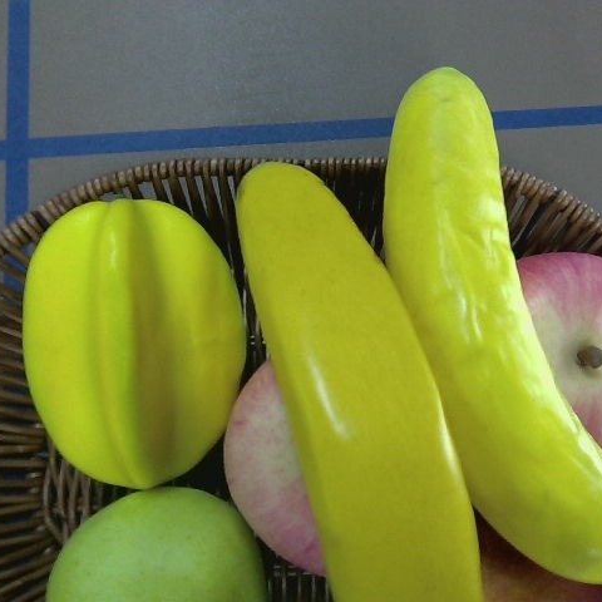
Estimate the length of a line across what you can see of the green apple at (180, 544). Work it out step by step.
Physical span: about 6.3 cm
Edges: (65, 544), (257, 544)
Apparent span = 257 - 65 = 192 px
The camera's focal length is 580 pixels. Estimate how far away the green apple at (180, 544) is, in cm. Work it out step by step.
Depth = focal length * physical span / apparent span = 580 * 6.3 / 192 = 19.0 cm
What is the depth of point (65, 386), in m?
0.188
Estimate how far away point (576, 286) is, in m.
0.195
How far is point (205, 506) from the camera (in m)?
0.201
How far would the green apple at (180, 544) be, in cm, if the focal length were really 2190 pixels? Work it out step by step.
Depth = focal length * physical span / apparent span = 2190 * 6.3 / 192 = 71.9 cm
